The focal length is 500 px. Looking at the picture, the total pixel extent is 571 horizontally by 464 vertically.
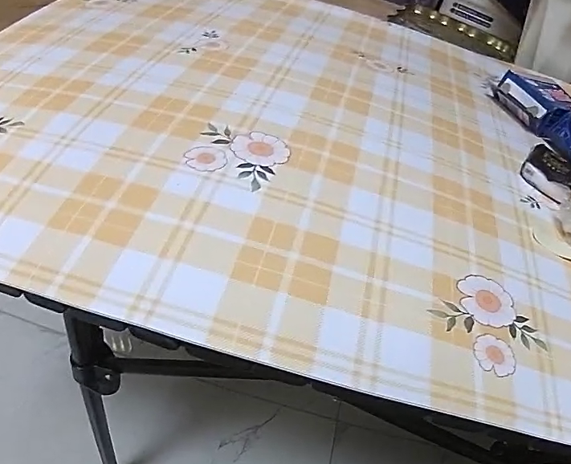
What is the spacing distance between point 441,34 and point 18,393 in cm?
86.3

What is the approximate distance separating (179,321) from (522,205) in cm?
27.6

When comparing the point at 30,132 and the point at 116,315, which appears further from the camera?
the point at 30,132

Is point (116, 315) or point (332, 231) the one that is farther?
point (332, 231)

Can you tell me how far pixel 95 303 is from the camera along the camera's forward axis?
0.701 feet

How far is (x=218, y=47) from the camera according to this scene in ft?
1.44

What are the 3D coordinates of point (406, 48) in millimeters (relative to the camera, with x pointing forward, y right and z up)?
(554, 136, 225)

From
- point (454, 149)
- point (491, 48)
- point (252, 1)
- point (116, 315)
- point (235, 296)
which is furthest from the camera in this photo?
point (491, 48)

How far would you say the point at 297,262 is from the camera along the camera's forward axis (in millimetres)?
256

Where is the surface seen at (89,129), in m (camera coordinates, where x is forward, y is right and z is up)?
(0.311, -0.131, 0.073)

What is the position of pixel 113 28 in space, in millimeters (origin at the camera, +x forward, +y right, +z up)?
(443, -172, 207)

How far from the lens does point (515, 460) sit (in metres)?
0.39

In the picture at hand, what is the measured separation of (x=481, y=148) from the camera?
406 millimetres

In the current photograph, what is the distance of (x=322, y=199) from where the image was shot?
299 mm

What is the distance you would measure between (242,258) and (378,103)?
22.9 cm

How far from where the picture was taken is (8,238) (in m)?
0.23

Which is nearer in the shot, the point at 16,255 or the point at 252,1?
the point at 16,255

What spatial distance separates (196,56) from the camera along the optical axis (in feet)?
1.37

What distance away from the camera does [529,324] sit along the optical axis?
0.854 feet

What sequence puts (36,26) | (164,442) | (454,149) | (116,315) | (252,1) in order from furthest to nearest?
(164,442) > (252,1) > (36,26) > (454,149) > (116,315)

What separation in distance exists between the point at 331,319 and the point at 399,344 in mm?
35

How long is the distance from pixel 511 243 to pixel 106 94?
0.31 metres

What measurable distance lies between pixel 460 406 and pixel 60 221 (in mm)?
224
